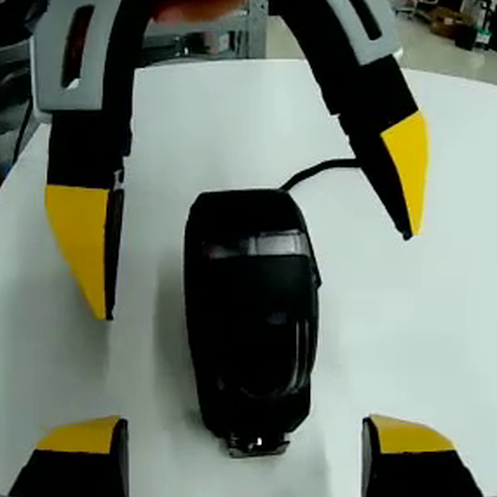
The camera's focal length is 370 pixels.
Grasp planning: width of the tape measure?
4.3 cm.
